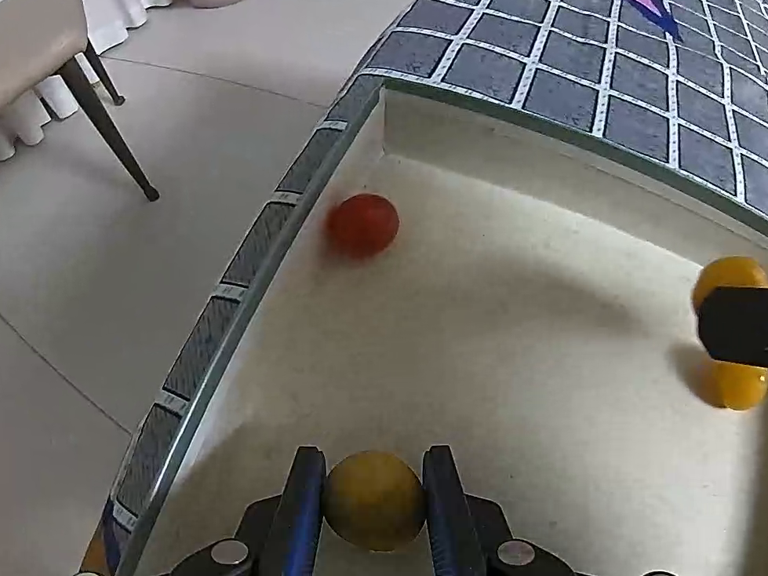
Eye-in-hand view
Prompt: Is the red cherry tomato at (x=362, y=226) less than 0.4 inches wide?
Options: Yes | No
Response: No

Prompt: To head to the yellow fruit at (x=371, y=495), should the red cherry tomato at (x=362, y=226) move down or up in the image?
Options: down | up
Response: down

